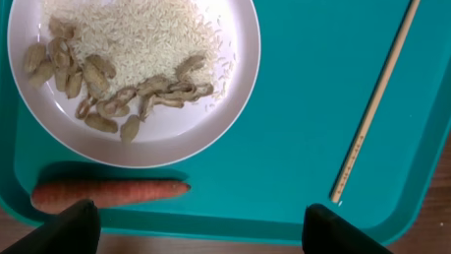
Operator: Relative to the stick at (357, 143), how far left/right, up/down and forward/back is the carrot at (56, 195), using the camera's directions?
A) 270 millimetres to the right, 34 millimetres down, 62 millimetres back
B) 270 millimetres to the right, 34 millimetres up, 62 millimetres back
C) 270 millimetres to the left, 34 millimetres down, 62 millimetres back
D) 270 millimetres to the left, 34 millimetres up, 62 millimetres back
Robot: C)
Operator: Quick check: is the carrot too wide for fingers that open to 11 millimetres?
A) Yes
B) No
Robot: A)
